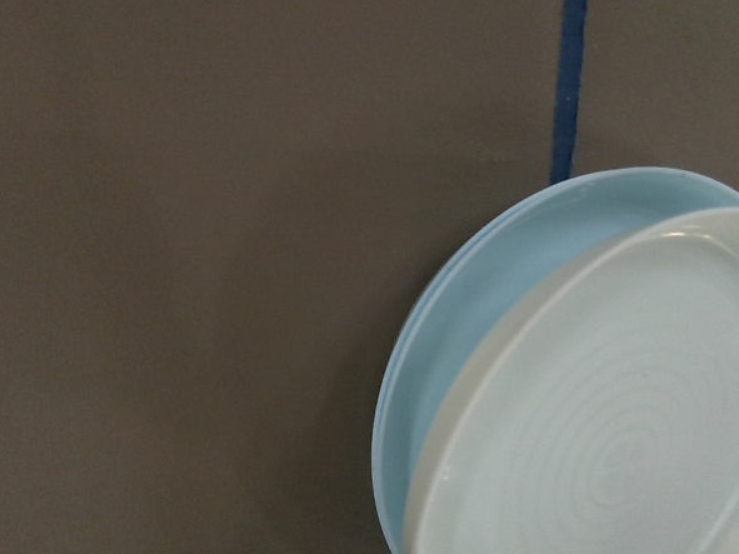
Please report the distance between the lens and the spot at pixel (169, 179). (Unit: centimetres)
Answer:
17.8 centimetres
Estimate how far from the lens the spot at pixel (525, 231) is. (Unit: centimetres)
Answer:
20.1 centimetres
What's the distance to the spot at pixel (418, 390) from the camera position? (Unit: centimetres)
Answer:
20.1 centimetres
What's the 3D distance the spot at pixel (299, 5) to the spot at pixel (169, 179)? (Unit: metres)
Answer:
0.066 metres
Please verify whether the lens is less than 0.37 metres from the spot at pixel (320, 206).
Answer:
yep
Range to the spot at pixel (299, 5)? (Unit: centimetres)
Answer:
18.1 centimetres
